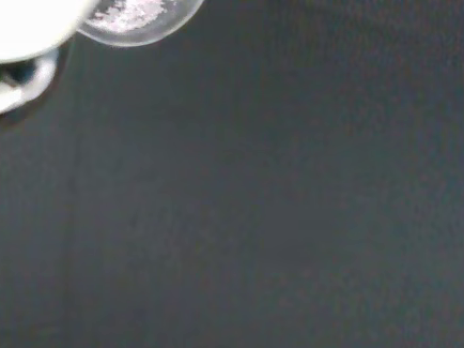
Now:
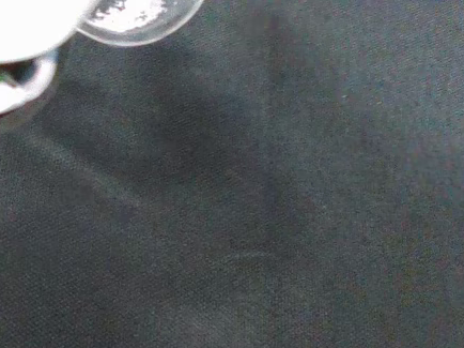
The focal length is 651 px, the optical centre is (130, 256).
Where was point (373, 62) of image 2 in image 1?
[129, 228]
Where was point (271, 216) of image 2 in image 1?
[72, 309]
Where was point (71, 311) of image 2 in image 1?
out of view
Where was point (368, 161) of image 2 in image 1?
[122, 279]
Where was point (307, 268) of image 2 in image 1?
[88, 333]
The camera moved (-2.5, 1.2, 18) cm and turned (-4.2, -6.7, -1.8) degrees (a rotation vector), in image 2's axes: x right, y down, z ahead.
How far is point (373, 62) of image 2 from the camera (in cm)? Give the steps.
Match in image 1: (129, 228)
Lens distortion: small
Corrected for the turn = (129, 228) rotated by (4.2, 6.7, 1.8) degrees = (207, 181)
Disparity in x = 207 - 373 = -166 px
Pixels from centre = 207 - 130 = 77 px
Depth = (focal length * move right - pixels from centre * move ahead) / disparity = (651 * (-2.5) - 77 * 18) / (-166) = (-1627.5 - 1386) / (-166) = -3013.5 / (-166) = 18.2 cm
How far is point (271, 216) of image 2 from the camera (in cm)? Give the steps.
Match in image 1: (72, 309)
Lens distortion: small
Corrected for the turn = (72, 309) rotated by (4.2, 6.7, 1.8) degrees = (147, 260)
Disparity in x = 147 - 271 = -124 px
Pixels from centre = 147 - 130 = 17 px
Depth = (focal length * move right - pixels from centre * move ahead) / disparity = (651 * (-2.5) - 17 * 18) / (-124) = (-1627.5 - 306) / (-124) = -1933.5 / (-124) = 15.6 cm
